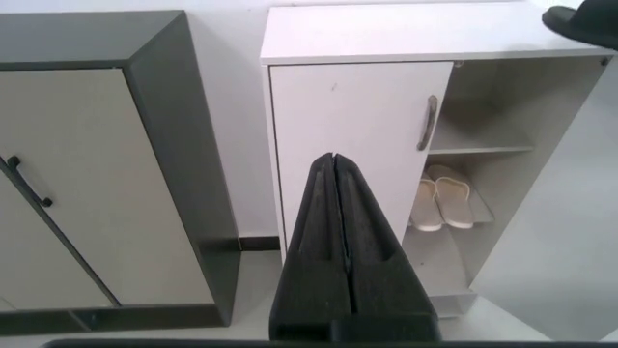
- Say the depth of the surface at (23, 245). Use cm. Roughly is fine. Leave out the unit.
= 55
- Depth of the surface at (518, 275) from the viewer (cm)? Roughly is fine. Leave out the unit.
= 63
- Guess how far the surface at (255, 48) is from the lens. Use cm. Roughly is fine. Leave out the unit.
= 59
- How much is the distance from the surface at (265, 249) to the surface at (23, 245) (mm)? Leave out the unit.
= 567
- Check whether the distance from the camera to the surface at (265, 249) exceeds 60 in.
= no
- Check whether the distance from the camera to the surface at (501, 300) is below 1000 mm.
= yes
